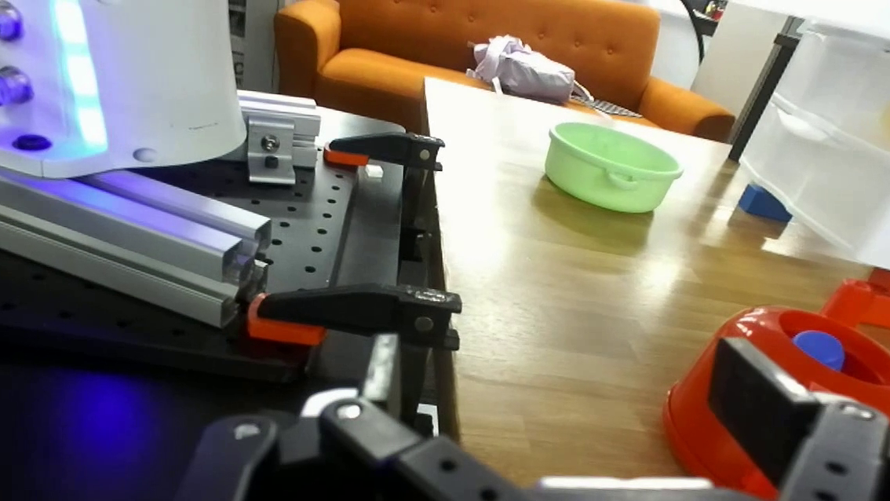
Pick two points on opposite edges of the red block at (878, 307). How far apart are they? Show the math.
Physical span ≈ 3.5 cm
Edge pixels: (873, 325), (884, 288)
Span in the image = √((884 - 873)² + (325 - 288)²) = 39 px
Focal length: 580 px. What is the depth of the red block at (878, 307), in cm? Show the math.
Distance = focal length × physical span / span in the image = 580 × 3.5 / 39 = 52.1 cm
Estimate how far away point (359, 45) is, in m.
2.715
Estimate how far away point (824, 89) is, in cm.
58.5
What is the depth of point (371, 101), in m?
2.327
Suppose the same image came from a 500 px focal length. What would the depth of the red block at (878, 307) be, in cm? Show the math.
Distance = focal length × physical span / span in the image = 500 × 3.5 / 39 = 44.9 cm
